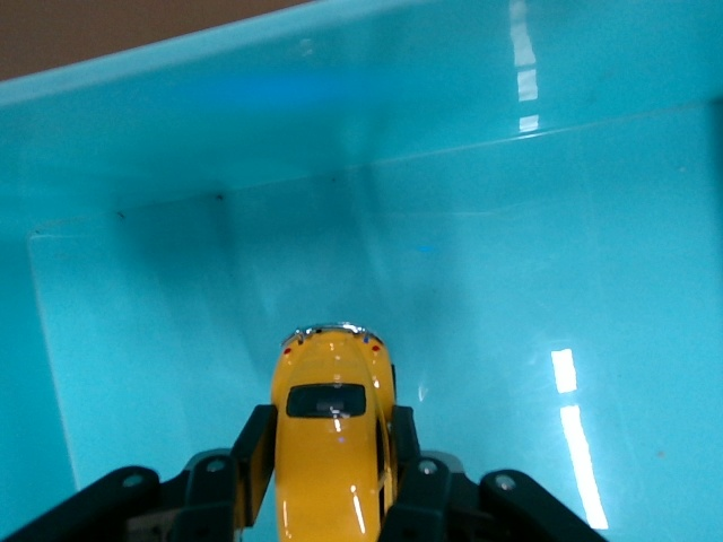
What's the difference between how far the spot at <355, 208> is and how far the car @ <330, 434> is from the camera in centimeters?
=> 3.5
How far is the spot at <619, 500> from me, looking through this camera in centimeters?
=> 17.3
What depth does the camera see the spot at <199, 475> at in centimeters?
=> 11.2
